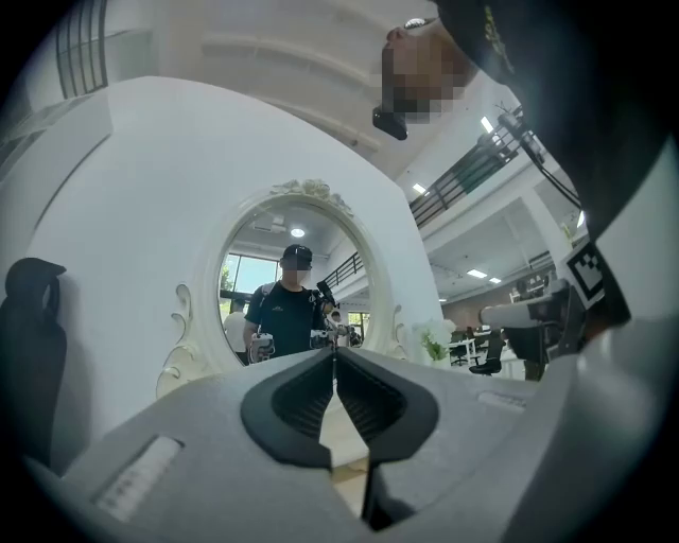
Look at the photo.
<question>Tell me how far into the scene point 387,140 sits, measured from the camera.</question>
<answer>Approx. 138.5 inches.</answer>
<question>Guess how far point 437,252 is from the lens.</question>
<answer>Approx. 112.2 inches.</answer>
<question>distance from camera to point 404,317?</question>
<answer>Approx. 20.8 inches.</answer>
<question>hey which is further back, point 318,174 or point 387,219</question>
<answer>Point 387,219.</answer>
